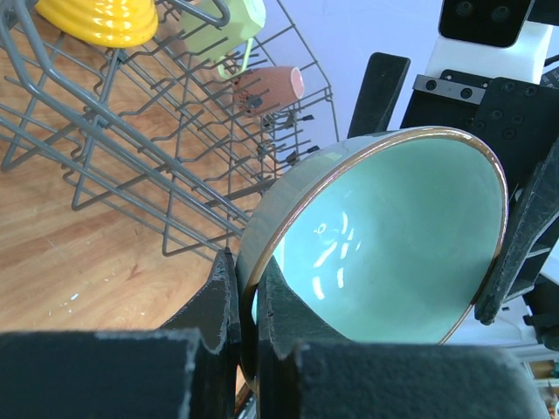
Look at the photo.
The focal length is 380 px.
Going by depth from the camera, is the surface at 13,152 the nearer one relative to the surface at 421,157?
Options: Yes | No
No
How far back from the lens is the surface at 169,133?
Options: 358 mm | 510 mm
510 mm
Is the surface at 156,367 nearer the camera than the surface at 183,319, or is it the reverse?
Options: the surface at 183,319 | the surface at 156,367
the surface at 156,367
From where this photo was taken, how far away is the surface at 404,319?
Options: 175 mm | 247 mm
175 mm
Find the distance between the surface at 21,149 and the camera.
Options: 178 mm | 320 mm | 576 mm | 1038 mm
320 mm
